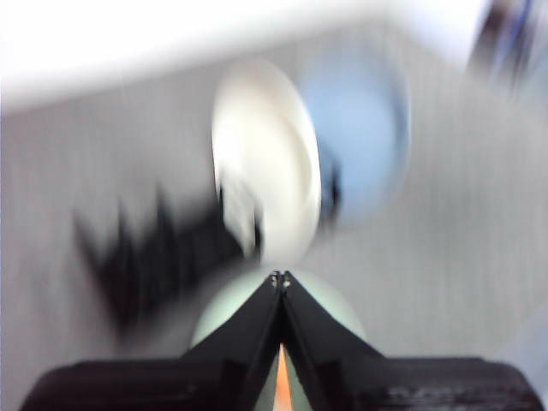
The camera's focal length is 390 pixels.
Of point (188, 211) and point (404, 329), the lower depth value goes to point (404, 329).
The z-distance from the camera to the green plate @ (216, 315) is 470 mm.
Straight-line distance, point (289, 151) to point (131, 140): 328 mm.
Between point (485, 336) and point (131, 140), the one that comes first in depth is point (485, 336).
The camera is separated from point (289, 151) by 467 mm.
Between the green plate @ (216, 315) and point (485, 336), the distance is 338 mm.
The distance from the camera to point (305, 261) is 536 mm.
